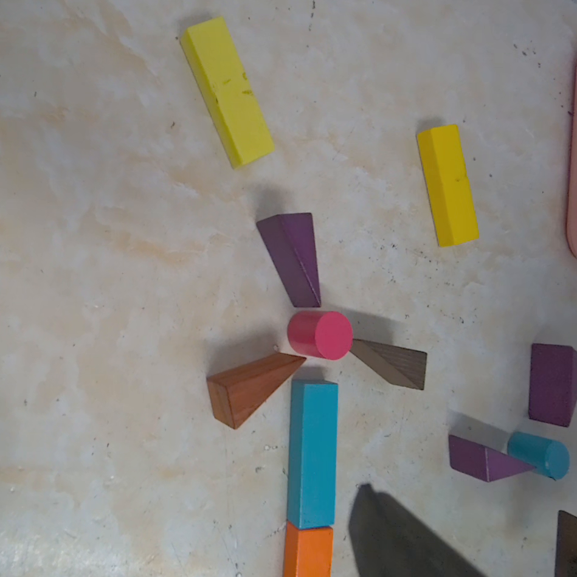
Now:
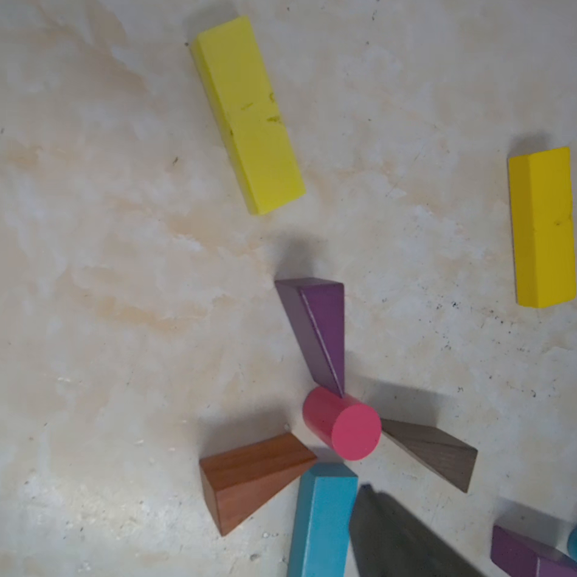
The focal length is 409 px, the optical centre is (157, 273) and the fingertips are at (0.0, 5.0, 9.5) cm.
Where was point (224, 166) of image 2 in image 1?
[210, 130]
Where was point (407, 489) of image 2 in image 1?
[377, 404]
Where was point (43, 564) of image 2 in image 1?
[73, 481]
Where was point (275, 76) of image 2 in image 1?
[245, 64]
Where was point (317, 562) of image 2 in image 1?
[312, 471]
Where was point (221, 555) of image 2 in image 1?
[230, 468]
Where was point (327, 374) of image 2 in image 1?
[306, 290]
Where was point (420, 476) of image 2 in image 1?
[385, 392]
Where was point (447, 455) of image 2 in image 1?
[404, 356]
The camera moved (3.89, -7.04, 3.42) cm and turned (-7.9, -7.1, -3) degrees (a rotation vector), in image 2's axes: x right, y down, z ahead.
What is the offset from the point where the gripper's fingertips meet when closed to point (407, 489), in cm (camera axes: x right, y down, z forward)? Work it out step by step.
Match in image 1: (377, 404)
Lens distortion: small
Without the rotation = (377, 404) rotated by (7.9, 7.1, 3) degrees = (431, 365)
Parallax in y = 365 - 489 = -124 px
Pixels from centre = 365 - 273 = 92 px
Depth = (focal length * move down - pixels from centre * move ahead) / parallax = (409 * (-7.04) - 92 * 3.42) / (-124) = (-2879.36 - 314.64) / (-124) = -3194 / (-124) = 25.8 cm
Right of the camera ≈ 15.7 cm
Down from the camera ≈ 12.7 cm
Offset = (right, down, depth) - fingertips = (15.7, 12.7, 25.8) - (0.0, 5.0, 9.5) = (15.7, 7.7, 16.3) cm
Would the fingertips close on that exact spot? no
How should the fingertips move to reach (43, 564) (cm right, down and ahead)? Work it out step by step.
Match in image 1: (73, 481)
Lens distortion: small
Without the rotation = (73, 481) rotated by (7.9, 7.1, 3) degrees = (120, 408)
Parallax in y = 408 - 564 = -156 px
Pixels from centre = 408 - 273 = 135 px
Depth = (focal length * move down - pixels from centre * move ahead) / parallax = (409 * (-7.04) - 135 * 3.42) / (-156) = (-2879.36 - 461.7) / (-156) = -3341.06 / (-156) = 21.4 cm
Right of the camera ≈ -6.0 cm
Down from the camera ≈ 14.2 cm
Offset = (right, down, depth) - fingertips = (-6.0, 14.2, 21.4) - (0.0, 5.0, 9.5) = (-6.0, 9.2, 11.9) cm
Would the fingertips close on that exact spot? no
